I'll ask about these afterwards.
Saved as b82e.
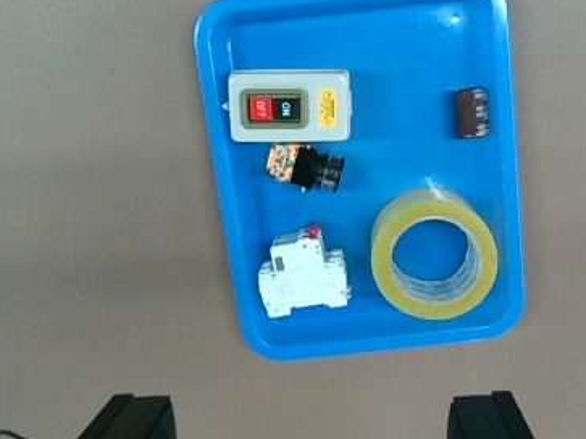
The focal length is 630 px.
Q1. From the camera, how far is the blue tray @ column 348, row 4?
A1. Close to 52.1 centimetres.

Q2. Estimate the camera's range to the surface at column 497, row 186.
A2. About 54.6 centimetres from the camera.

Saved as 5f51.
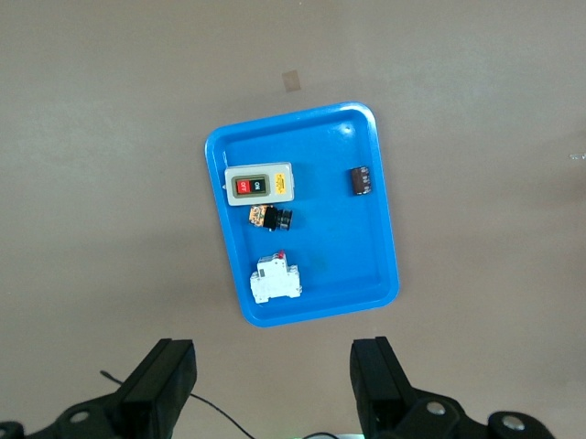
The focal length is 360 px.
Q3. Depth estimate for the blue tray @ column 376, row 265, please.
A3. Approximately 60.3 centimetres.

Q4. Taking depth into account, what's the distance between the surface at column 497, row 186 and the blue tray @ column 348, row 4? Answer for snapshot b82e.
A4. approx 20.7 centimetres

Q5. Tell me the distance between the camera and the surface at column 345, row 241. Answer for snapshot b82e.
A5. I'd say 59.5 centimetres.

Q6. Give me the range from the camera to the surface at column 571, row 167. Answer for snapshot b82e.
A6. Approximately 55.6 centimetres.

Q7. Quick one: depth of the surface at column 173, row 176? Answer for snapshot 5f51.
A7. Roughly 57.6 centimetres from the viewpoint.

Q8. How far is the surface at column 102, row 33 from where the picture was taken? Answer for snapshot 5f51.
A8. The depth is 53.5 centimetres.

